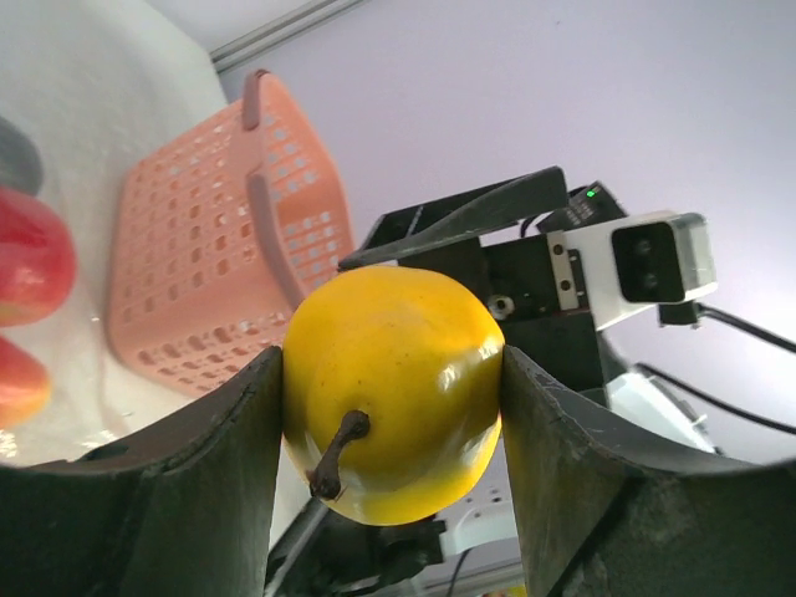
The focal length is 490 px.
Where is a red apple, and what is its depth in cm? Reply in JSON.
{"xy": [37, 249], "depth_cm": 25.9}
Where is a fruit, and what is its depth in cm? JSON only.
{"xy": [393, 351], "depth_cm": 12.5}
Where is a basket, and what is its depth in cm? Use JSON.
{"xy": [233, 226], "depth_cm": 35.5}
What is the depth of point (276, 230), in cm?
33.5
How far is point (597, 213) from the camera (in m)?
0.310
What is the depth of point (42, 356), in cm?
32.1
